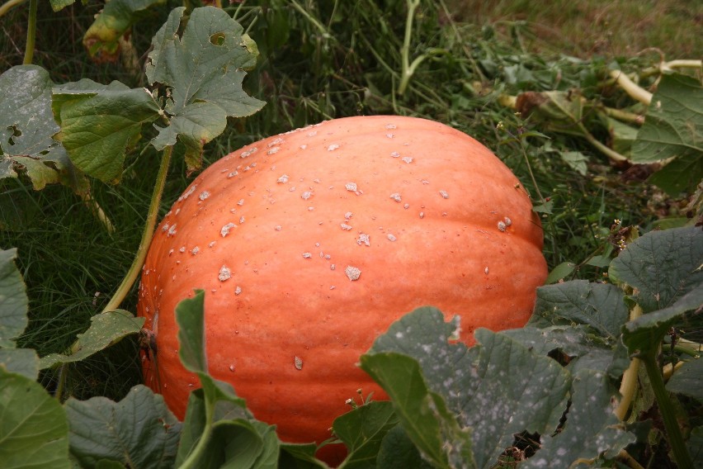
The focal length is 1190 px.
(1) What size is the large orange pumpkin at x=337, y=258 along its longest edge?
Solution: About 0.60m
(2) Would the pumpkin leaf at x=200, y=78 make it through a 0.1m-wide passage?
Solution: Nope
